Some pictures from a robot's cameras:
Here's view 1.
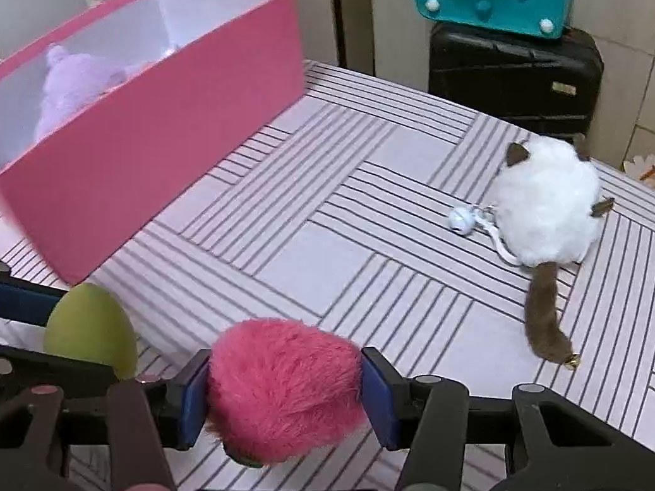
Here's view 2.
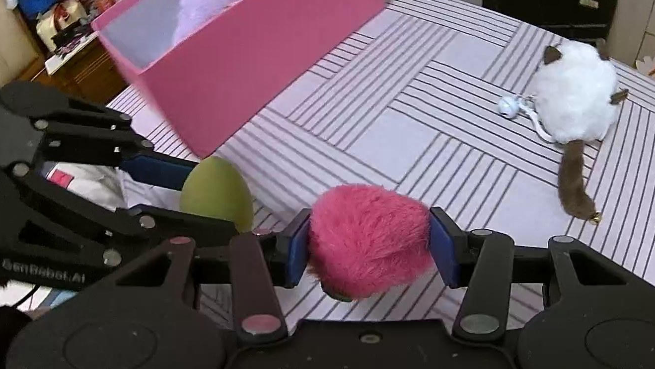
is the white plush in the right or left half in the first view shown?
Right

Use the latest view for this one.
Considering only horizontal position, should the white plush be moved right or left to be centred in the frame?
Left

